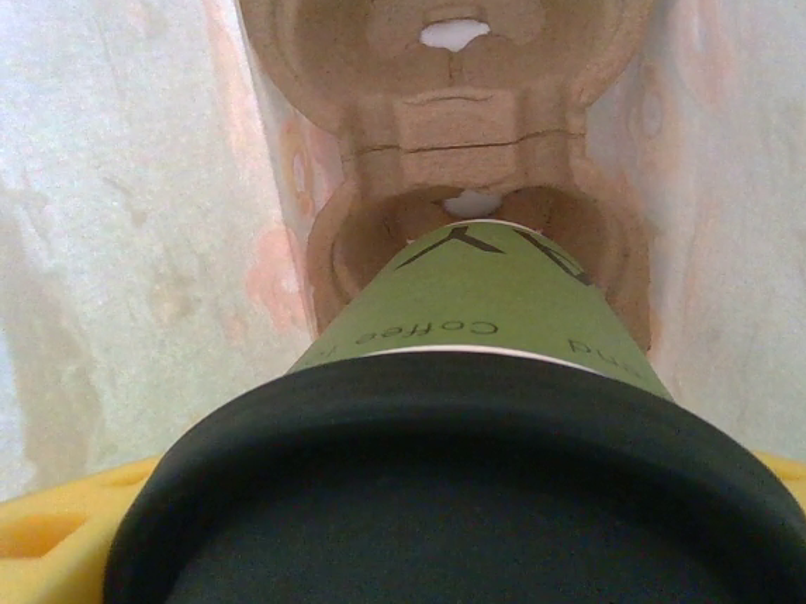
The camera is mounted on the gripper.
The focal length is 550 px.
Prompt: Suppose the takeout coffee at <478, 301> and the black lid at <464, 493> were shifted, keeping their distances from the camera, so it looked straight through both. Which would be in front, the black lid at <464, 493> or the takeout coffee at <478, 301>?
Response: The black lid

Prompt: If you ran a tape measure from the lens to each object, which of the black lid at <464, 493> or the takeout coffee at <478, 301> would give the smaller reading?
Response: The black lid

